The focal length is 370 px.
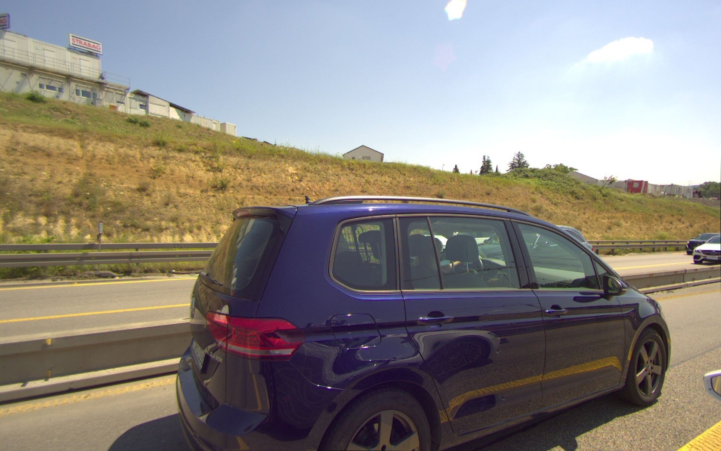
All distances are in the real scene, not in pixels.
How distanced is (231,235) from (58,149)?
67.6 feet

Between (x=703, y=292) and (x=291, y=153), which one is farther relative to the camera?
(x=291, y=153)

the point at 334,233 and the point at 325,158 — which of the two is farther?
the point at 325,158

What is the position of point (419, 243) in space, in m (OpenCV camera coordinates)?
(0.33, 0.09, 2.15)

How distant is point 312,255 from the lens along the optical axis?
10.3 ft

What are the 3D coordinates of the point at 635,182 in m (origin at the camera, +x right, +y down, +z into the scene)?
(44.65, -7.28, 60.69)

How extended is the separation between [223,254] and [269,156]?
75.5ft

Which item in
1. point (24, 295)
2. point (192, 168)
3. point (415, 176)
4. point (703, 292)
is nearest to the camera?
point (24, 295)

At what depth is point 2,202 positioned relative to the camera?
43.3 feet

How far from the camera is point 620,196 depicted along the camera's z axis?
44.7 metres

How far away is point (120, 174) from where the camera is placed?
55.6 ft

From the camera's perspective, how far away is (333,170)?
25.2 meters

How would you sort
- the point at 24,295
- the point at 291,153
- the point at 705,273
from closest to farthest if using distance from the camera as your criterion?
the point at 24,295
the point at 705,273
the point at 291,153

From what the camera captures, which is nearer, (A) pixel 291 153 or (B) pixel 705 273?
(B) pixel 705 273

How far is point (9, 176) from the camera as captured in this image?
14215 millimetres

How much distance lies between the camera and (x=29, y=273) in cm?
935

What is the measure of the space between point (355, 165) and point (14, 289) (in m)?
21.1

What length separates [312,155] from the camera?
83.9 ft

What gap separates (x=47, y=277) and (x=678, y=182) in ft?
338

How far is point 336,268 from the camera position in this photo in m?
2.96

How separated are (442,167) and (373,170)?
1059cm

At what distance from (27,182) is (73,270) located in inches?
303

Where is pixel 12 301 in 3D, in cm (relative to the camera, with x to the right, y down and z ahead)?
(-623, 125, 656)
